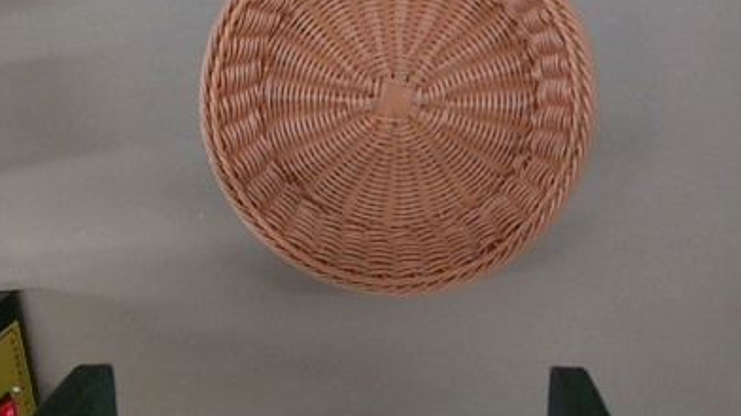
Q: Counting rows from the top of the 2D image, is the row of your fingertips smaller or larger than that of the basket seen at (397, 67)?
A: The row number is larger for the fingertips.
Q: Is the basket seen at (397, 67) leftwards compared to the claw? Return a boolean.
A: false
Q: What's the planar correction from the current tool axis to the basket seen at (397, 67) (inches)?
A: Go 0.7 inches to the right and 1.6 inches up.
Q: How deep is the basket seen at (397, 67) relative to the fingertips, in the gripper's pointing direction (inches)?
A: 16.9 inches ahead.
